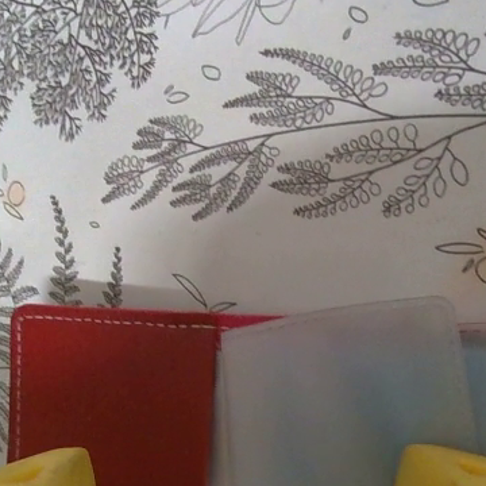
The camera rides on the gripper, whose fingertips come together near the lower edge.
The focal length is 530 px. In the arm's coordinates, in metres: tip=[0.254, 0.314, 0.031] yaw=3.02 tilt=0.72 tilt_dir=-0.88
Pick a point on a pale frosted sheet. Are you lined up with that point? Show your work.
Pale frosted sheet: at (350, 446)
Spot straight below the gripper: (275, 457)
Gap right in the picture ≈ 0.014 m
Gap up in the picture ≈ 0.004 m
Picture right, in the arm's axes = (cos(yaw), sin(yaw)) = (cos(3.02), sin(3.02)) = (-0.993, 0.121)
Picture up, in the arm's axes = (-sin(yaw), cos(yaw)) = (-0.121, -0.993)
Move = gap right × picture right + gap up × picture up = 0.014 × (-0.993, 0.121) + 0.004 × (-0.121, -0.993) = (-0.014, -0.002) m
New position = tip + move = (0.254, 0.314) + (-0.014, -0.002) = (0.240, 0.312) m
Length of the move = √((-0.014)² + (-0.002)²) = 0.014 m
Lined up (within 0.02 m)? 0.014 < 0.02, so yes
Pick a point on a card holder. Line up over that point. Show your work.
Card holder: at (122, 393)
Spot straight below the gripper: (275, 457)
Gap right in the picture ≈ -0.038 m
Gap up in the picture ≈ 0.009 m
Picture right, in the arm's axes = (cos(yaw), sin(yaw)) = (cos(3.02), sin(3.02)) = (-0.993, 0.121)
Picture up, in the arm's axes = (-sin(yaw), cos(yaw)) = (-0.121, -0.993)
Move = gap right × picture right + gap up × picture up = -0.038 × (-0.993, 0.121) + 0.009 × (-0.121, -0.993) = (0.037, -0.014) m
New position = tip + move = (0.254, 0.314) + (0.037, -0.014) = (0.291, 0.300) m
Length of the move = √(0.037² + (-0.014)²) = 0.040 m
Lined up before the move (within 0.02 m)? 0.040 ≥ 0.02, so no
